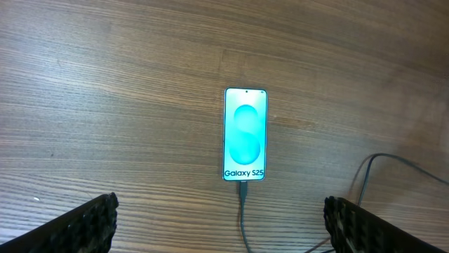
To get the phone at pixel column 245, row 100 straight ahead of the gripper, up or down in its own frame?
down

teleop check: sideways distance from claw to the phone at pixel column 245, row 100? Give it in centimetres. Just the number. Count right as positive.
3.3

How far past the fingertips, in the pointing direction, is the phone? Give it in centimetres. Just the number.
26.8

